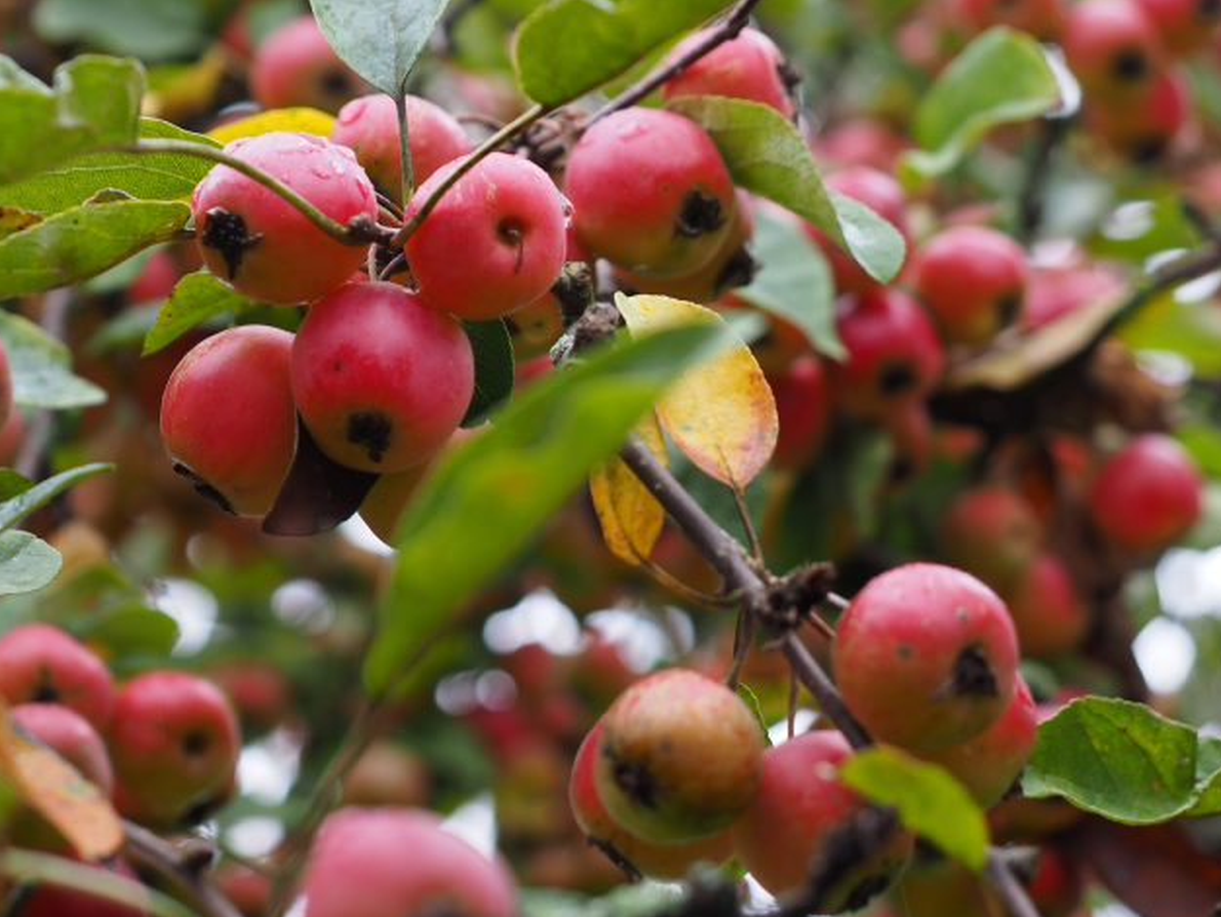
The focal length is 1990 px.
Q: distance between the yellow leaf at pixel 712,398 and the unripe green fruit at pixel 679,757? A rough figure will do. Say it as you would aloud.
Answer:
fifty millimetres
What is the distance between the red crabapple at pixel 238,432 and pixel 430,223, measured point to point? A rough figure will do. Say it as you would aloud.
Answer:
thirty-three millimetres
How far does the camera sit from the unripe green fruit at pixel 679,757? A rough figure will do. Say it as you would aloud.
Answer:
two hundred seventeen millimetres
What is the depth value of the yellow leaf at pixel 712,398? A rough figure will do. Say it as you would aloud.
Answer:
two hundred fifty millimetres
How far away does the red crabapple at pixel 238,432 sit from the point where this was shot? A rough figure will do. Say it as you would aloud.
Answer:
two hundred thirty-two millimetres
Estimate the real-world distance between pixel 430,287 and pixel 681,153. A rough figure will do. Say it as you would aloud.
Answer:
forty millimetres
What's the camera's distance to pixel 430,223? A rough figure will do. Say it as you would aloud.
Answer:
two hundred twenty-seven millimetres
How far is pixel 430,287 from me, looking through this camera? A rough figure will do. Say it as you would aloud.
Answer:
two hundred twenty-nine millimetres
